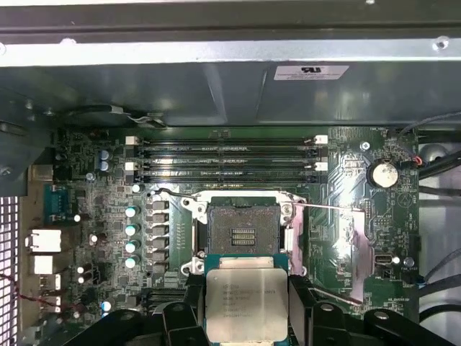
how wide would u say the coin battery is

approximately 2.4 cm

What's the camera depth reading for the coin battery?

approximately 22.7 cm

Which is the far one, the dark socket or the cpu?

the dark socket

